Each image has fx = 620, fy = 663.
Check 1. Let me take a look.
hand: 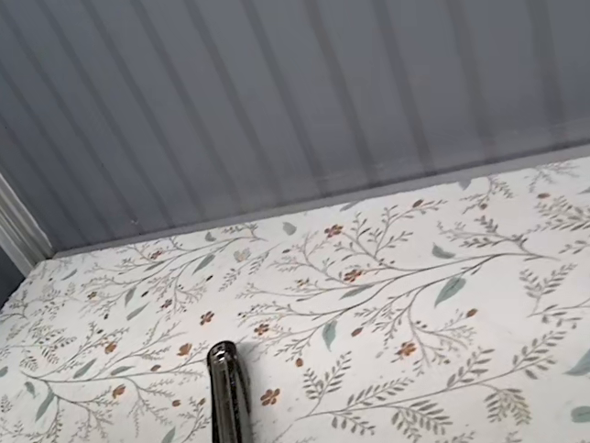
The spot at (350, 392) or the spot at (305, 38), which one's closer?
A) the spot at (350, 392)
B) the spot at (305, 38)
A
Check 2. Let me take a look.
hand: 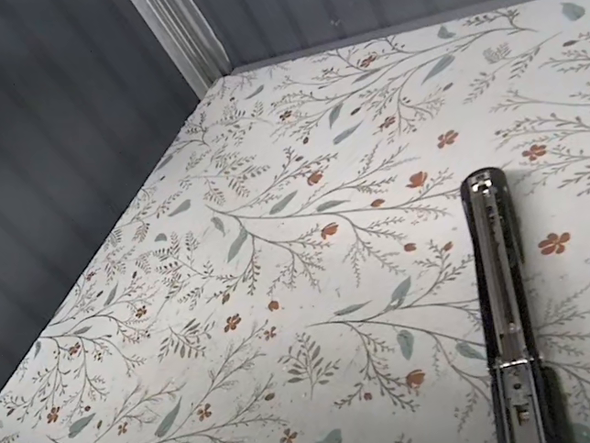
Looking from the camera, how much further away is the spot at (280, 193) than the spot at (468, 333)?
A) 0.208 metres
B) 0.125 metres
A
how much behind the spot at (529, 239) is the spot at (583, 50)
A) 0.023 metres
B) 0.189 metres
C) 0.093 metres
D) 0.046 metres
C
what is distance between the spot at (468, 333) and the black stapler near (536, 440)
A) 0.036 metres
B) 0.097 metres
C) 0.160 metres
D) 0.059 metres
B
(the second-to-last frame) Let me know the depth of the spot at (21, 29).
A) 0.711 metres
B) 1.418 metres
A
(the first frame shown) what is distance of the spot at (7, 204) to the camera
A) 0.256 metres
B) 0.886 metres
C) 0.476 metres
B
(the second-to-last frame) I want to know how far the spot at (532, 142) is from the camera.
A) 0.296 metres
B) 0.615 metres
B
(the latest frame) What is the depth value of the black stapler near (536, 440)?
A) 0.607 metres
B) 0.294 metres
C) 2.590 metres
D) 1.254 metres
B
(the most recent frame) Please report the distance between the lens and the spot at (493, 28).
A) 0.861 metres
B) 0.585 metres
B
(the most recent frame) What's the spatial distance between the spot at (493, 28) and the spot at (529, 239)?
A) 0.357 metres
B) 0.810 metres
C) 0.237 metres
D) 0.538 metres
C
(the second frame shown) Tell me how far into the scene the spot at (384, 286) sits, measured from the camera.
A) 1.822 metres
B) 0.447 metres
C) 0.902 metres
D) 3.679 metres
B
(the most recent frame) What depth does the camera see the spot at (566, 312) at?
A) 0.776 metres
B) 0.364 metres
B
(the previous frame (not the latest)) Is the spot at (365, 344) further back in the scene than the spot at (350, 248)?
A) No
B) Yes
A
